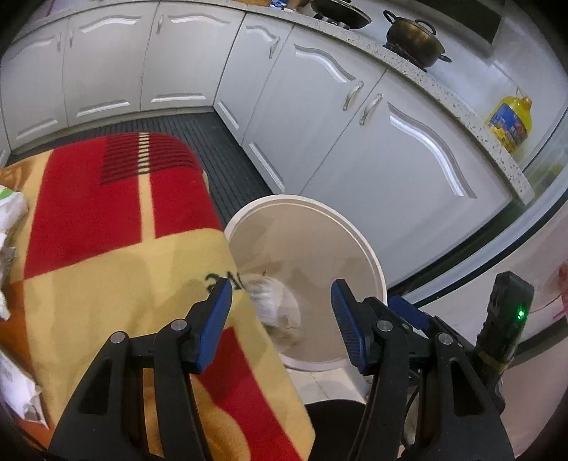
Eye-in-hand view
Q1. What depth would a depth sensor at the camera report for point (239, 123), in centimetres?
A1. 100.2

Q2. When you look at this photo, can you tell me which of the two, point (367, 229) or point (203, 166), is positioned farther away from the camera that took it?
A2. point (203, 166)

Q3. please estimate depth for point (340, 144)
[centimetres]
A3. 60.6

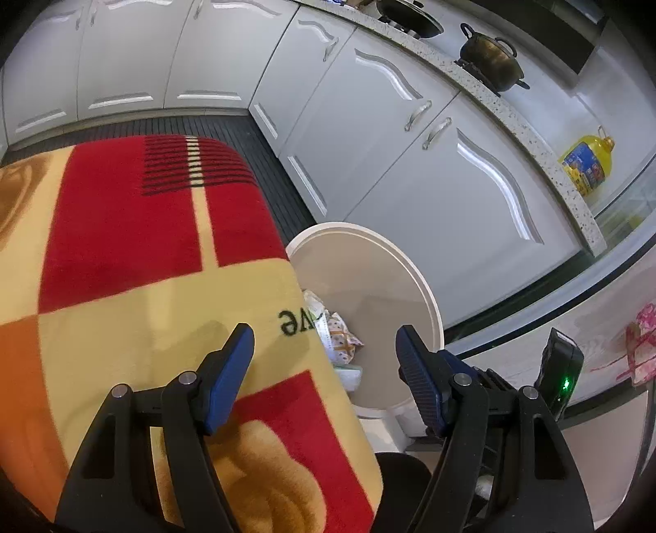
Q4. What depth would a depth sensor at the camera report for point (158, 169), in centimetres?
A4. 17.1

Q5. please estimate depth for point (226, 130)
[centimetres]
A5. 103.4

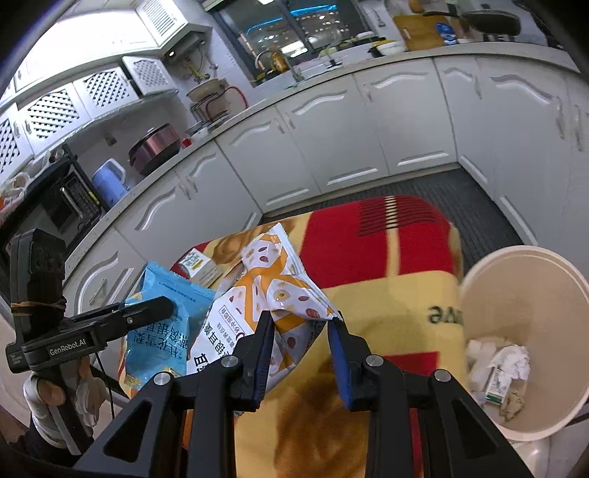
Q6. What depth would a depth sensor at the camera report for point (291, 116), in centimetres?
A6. 108.2

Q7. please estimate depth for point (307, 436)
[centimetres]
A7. 14.7

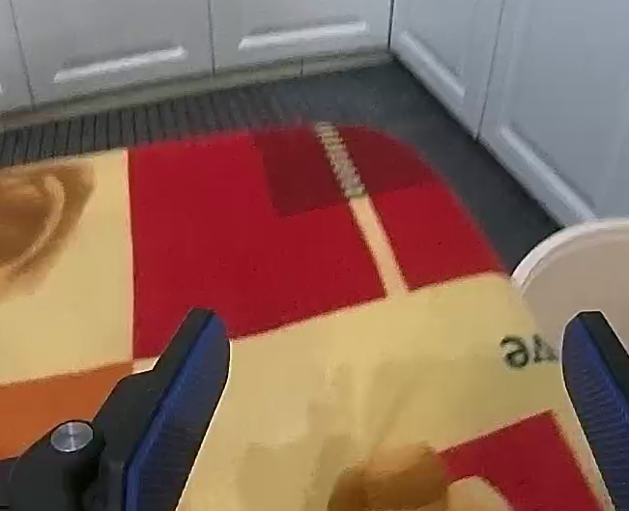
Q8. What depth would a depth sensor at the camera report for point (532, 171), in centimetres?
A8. 104.3

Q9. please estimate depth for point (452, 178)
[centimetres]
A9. 117.7

